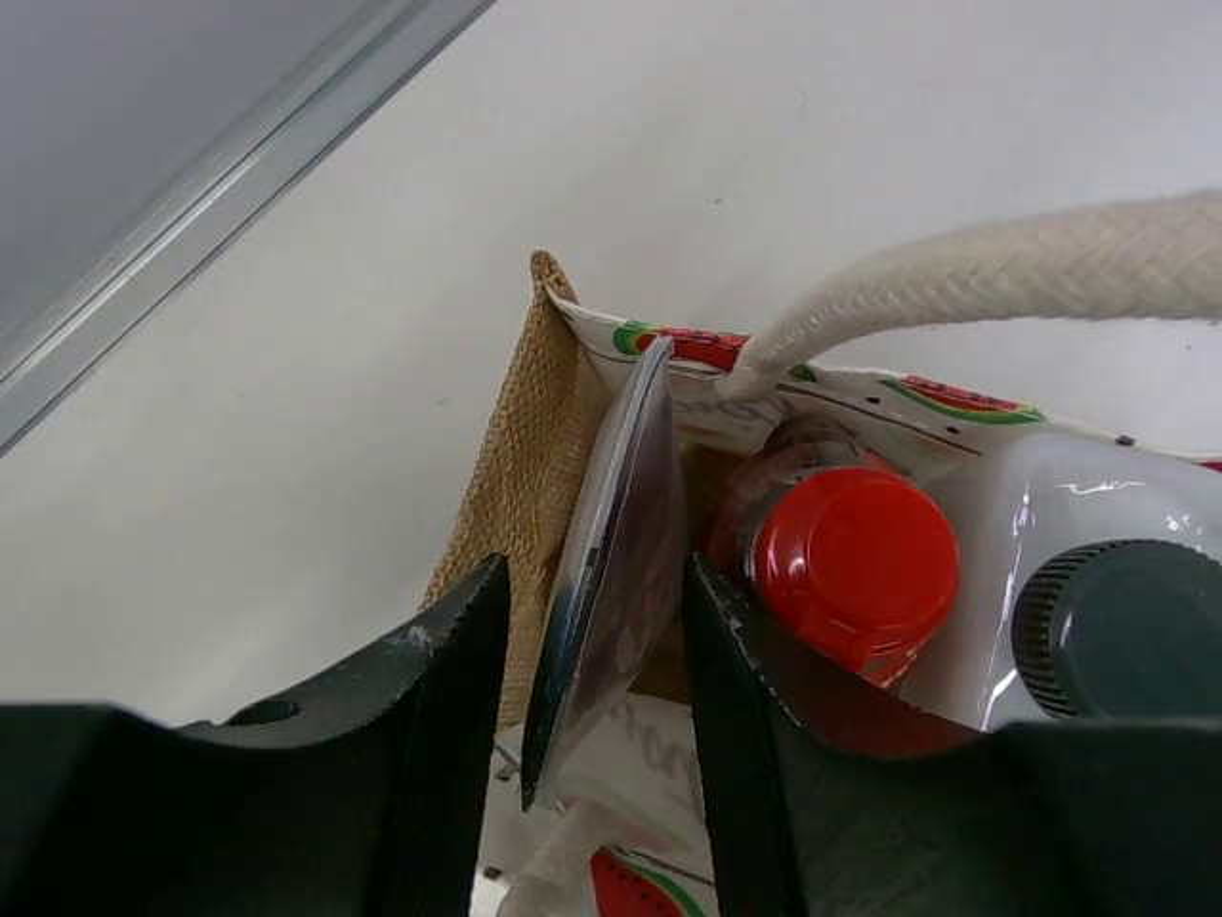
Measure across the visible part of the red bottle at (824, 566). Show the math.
Actual size ≈ 2.6 cm
Endpoints: (781, 618), (902, 475)
Size in pixels = √((902 - 781)² + (618 - 475)²) = 187 px
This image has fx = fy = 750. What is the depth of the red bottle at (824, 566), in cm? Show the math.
Depth = focal length · actual size / size in pixels = 750 · 2.6 / 187 = 10.4 cm
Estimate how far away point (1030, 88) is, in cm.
32.2
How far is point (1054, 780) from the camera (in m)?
0.03
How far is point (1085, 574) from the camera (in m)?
0.12
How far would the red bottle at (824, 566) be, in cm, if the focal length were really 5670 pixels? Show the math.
Depth = focal length · actual size / size in pixels = 5670 · 2.6 / 187 = 78.8 cm
